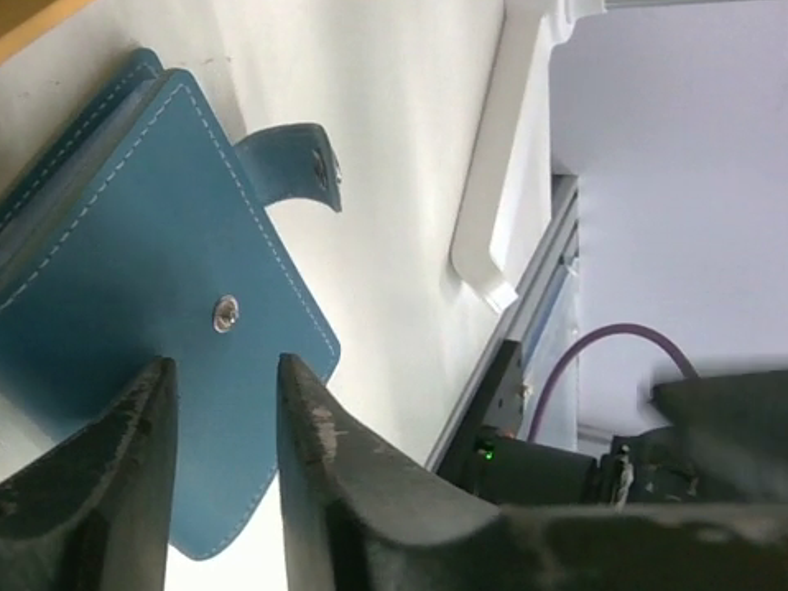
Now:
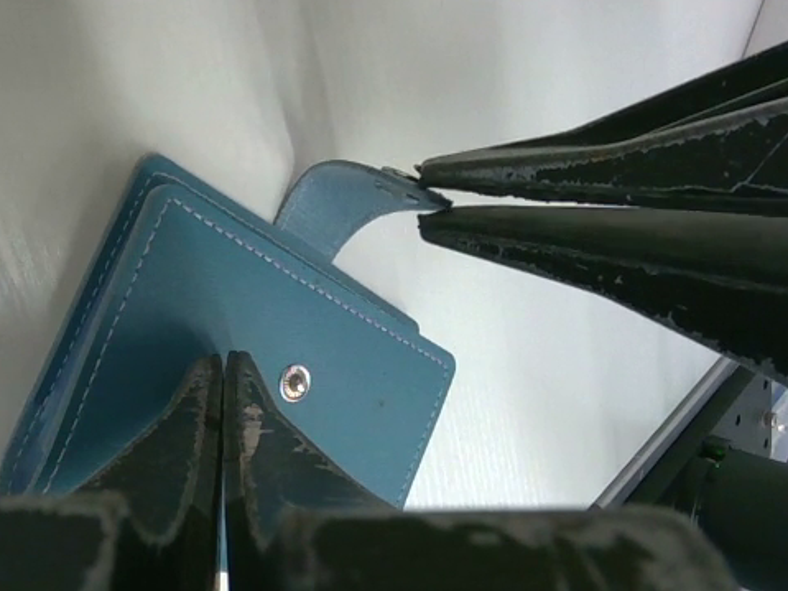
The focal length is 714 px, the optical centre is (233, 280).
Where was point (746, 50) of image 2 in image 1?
[492, 74]
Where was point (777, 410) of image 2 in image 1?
[525, 376]
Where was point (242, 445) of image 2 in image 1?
on the gripper
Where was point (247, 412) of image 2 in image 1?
on the gripper
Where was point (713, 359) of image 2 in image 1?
[477, 354]
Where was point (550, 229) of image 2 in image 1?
moved
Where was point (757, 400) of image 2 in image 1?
[511, 377]
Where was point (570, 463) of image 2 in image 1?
hidden
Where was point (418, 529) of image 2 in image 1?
on the gripper
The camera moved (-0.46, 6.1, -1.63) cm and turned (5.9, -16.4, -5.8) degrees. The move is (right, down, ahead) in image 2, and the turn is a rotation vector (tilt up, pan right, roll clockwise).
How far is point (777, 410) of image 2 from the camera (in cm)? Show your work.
Match in image 1: (525, 376)
Lens distortion: small
With the camera's turn undone = (525, 376) rotated by (-5.9, 16.4, 5.8) degrees = (796, 525)
Parallax in y = 525 - 410 = 115 px
Pixels from centre = 525 - 280 = 245 px
Depth = (focal length * move down - pixels from centre * move ahead) / parallax = (714 * 6.1 - 245 * (-1.63)) / 115 = (4355.4 - (-399.35)) / 115 = 4754.75 / 115 = 41.3 cm
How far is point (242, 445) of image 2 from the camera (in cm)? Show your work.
Match in image 1: it moves with the camera, so can't triangulate
Depth: about 9.4 cm
